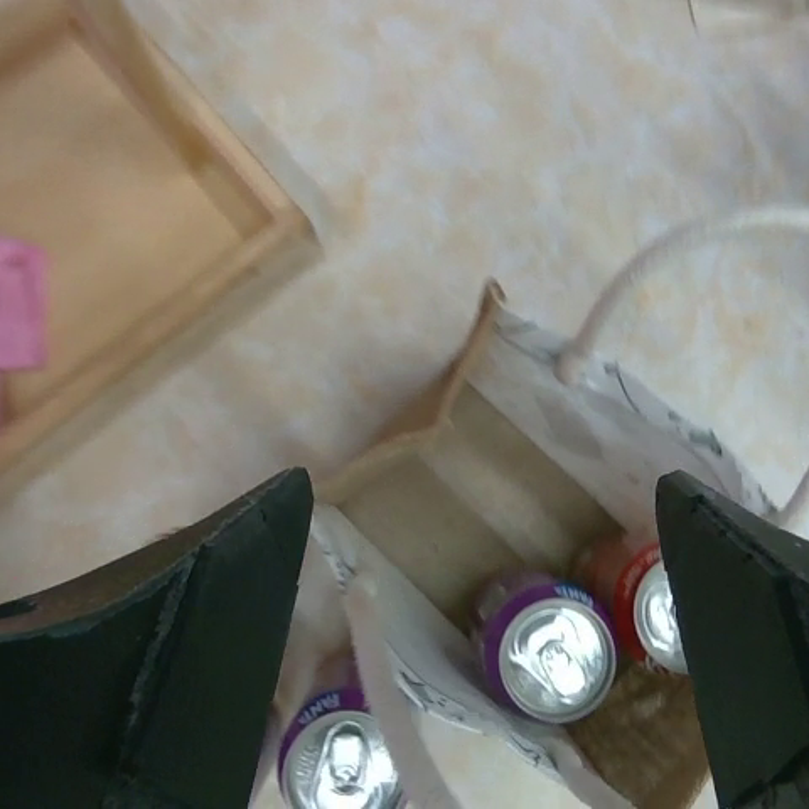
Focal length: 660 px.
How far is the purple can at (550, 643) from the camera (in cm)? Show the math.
True size ≈ 6.1 cm
Opposite edges: (483, 665), (609, 625)
Size in the image = √((609 - 483)² + (665 - 625)²) = 132 px
Depth = focal length × true size / size in the image = 660 × 6.1 / 132 = 30.5 cm
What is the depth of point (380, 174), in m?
0.449
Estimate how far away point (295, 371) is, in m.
0.423
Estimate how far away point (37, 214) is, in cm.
41.6
